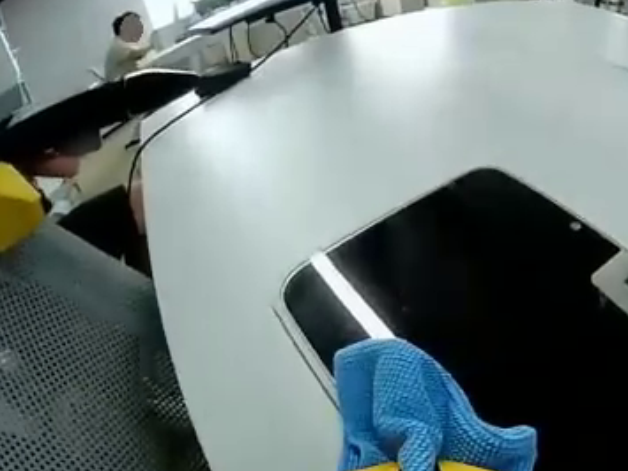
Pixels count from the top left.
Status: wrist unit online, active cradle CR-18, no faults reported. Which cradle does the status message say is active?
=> CR-18
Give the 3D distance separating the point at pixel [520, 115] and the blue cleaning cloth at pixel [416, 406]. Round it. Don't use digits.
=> twenty-eight centimetres
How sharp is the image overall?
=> The image is rather soft and slightly blurry.
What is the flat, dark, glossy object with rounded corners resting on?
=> A white table
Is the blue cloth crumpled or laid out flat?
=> Crumpled
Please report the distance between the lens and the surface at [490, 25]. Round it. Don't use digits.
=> fifty-five centimetres
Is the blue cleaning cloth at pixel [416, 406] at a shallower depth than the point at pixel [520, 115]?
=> yes
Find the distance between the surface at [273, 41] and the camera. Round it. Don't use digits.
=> two hundred fifty-two centimetres
